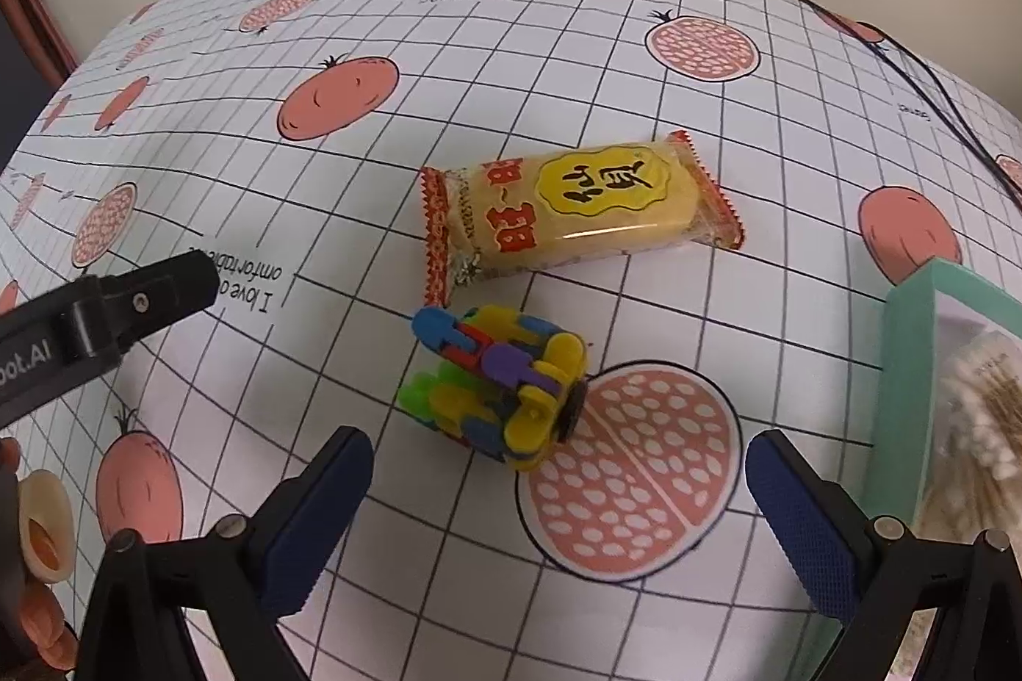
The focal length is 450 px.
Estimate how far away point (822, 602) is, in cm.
6.1
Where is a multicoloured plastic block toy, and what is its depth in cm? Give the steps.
Position in the image: (504, 391)
Edges: (420, 341), (576, 416)
Span in the image = sqrt((576 - 420)^2 + (416 - 341)^2) = 173 px
Physical span ≈ 4.2 cm
Distance = focal length * physical span / span in the image = 450 * 4.2 / 173 = 10.9 cm
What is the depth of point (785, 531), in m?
0.081
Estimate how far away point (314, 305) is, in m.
0.149
